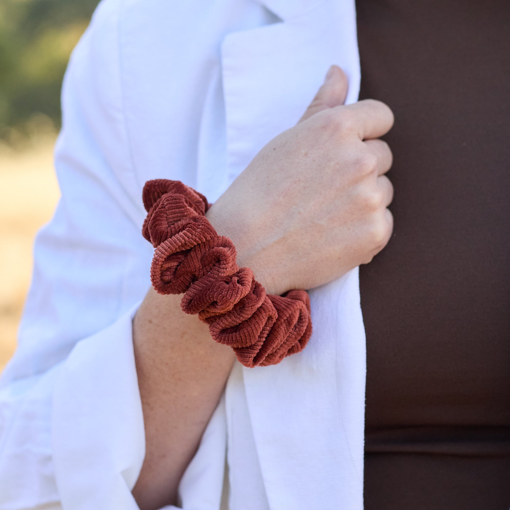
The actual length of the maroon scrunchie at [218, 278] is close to 4 in.
